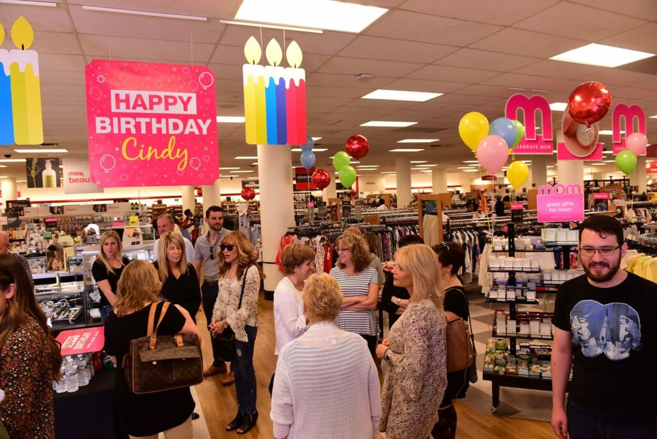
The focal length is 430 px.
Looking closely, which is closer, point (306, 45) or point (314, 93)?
point (306, 45)

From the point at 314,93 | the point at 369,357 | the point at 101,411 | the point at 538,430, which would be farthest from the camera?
the point at 314,93

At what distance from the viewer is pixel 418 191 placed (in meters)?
31.4

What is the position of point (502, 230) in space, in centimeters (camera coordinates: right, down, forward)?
(266, 16, 660)

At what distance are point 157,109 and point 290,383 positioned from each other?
209cm

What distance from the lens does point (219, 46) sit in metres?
4.16

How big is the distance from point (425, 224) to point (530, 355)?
12.7 feet

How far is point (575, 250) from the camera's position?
4.20m

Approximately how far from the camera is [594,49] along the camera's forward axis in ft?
15.6

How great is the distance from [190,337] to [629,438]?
2.07m

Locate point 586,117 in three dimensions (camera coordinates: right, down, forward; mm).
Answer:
(2966, -1178, 4973)

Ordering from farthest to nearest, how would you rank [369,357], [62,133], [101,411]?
[62,133] > [101,411] > [369,357]

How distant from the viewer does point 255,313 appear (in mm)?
3395

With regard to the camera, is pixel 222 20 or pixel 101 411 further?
pixel 222 20

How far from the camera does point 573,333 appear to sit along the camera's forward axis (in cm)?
197

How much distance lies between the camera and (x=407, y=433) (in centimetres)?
212

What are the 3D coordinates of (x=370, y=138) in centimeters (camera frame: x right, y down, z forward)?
(111, -213, 1143)

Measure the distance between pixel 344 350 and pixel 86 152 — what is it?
12277 millimetres

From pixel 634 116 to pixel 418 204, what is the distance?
4163 millimetres

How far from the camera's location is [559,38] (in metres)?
4.33

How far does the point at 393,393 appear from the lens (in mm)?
2174

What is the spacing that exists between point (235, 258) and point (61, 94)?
414cm
